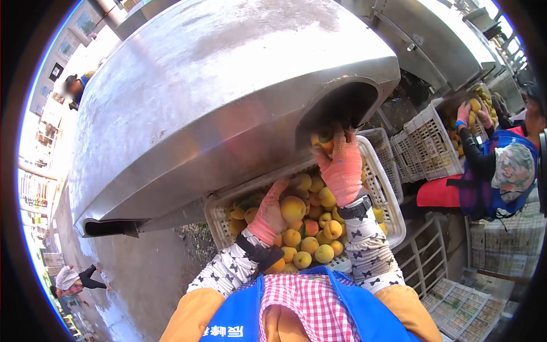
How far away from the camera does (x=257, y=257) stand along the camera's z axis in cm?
33.0

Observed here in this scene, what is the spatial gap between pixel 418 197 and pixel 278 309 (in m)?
0.88

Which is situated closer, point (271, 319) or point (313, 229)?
point (271, 319)

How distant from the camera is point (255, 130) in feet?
0.74

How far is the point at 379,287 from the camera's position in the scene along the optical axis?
23.1cm

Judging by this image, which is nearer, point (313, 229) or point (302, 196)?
point (302, 196)

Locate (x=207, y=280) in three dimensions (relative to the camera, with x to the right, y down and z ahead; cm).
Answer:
(-16.0, 21.8, 28.2)

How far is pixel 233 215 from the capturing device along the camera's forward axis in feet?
1.71

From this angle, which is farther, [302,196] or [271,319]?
[302,196]

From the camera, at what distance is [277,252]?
367 millimetres

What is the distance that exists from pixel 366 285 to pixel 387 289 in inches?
2.32

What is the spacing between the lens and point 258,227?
0.34 meters

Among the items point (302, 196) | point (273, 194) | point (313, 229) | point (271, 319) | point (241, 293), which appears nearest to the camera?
point (271, 319)

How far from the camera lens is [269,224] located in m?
0.34

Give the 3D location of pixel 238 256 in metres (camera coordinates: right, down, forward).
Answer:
(-0.095, 0.165, 0.315)

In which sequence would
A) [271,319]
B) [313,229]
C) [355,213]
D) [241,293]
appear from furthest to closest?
[313,229]
[355,213]
[241,293]
[271,319]

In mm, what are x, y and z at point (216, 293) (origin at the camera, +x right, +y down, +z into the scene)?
(-126, 219, 246)

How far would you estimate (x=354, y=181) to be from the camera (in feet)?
1.01

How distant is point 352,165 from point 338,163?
1.05 inches

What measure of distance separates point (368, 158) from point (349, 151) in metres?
0.25

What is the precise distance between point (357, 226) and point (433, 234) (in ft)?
6.56

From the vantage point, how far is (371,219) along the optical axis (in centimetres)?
30.0

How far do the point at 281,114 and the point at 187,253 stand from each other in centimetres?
173.0
